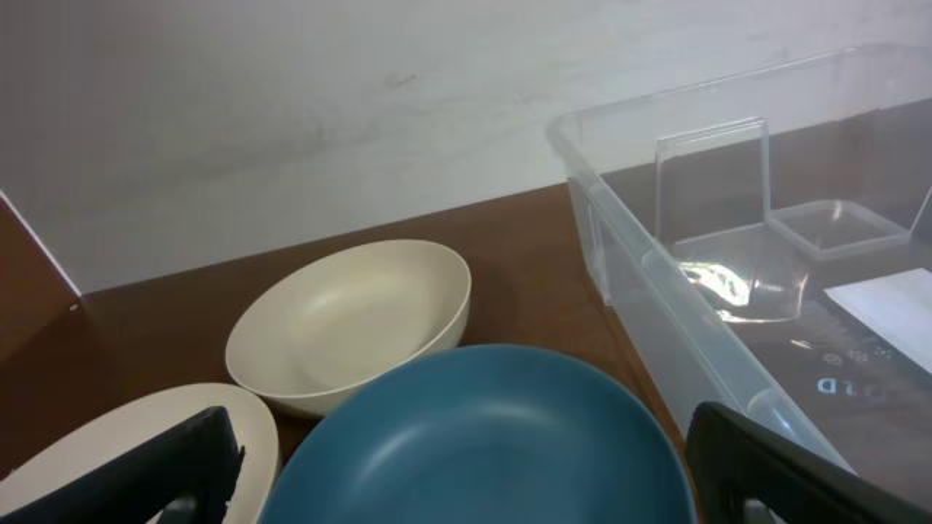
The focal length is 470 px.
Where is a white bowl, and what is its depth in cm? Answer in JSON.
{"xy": [367, 310], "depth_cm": 45.1}
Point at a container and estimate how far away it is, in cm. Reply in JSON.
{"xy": [749, 175], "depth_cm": 41.3}
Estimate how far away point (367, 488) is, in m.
0.274
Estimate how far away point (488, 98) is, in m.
0.563
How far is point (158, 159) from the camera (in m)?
0.575
